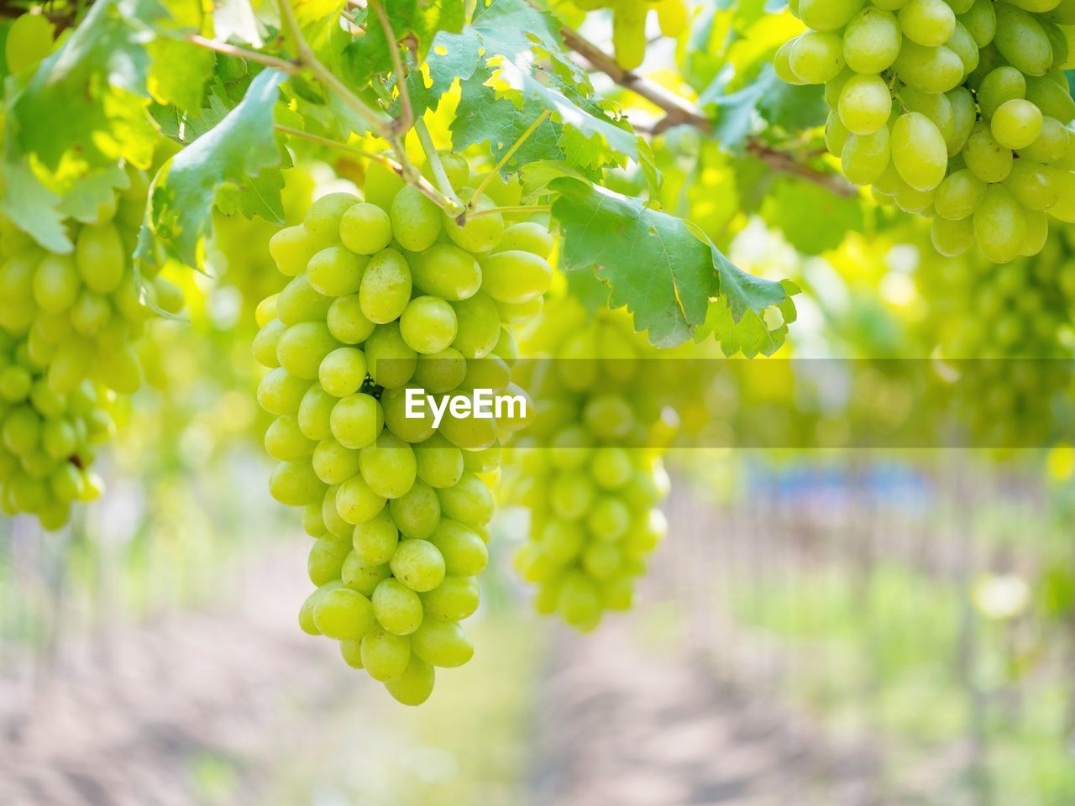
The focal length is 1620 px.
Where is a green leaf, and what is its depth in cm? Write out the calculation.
Pixel: (212, 173)
Edge pixels: (145, 259), (283, 76)
Span in pixels = sqrt((283 - 145)^2 + (259 - 76)^2) = 229 px
Physical span ≈ 8.0 cm
Depth = focal length * physical span / span in pixels = 1620 * 8.0 / 229 = 56.6 cm
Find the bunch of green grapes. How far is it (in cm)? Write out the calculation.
Pixel: (357, 421)
Edge pixels: (387, 687), (400, 184)
Span in pixels = sqrt((400 - 387)^2 + (687 - 184)^2) = 503 px
Physical span ≈ 19.1 cm
Depth = focal length * physical span / span in pixels = 1620 * 19.1 / 503 = 61.5 cm
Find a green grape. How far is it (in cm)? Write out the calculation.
Pixel: (1000, 225)
Edge pixels: (997, 185), (1002, 262)
Span in pixels = sqrt((1002 - 997)^2 + (262 - 185)^2) = 77 px
Physical span ≈ 2.9 cm
Depth = focal length * physical span / span in pixels = 1620 * 2.9 / 77 = 61.0 cm
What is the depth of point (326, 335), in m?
0.619
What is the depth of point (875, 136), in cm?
59.1
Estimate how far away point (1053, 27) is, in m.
0.620
